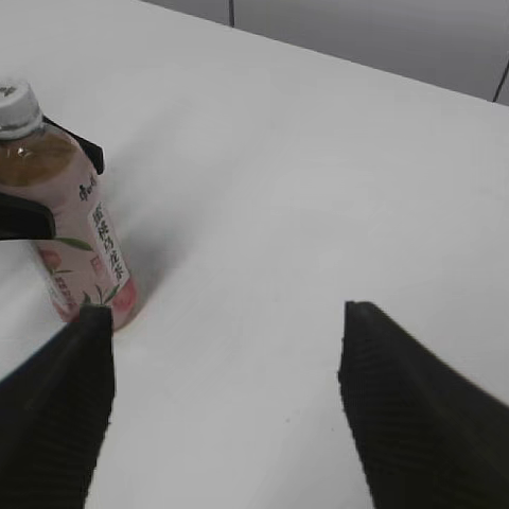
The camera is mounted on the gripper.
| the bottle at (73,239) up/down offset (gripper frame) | down 7.0 centimetres |
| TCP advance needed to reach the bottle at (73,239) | 21.2 centimetres |
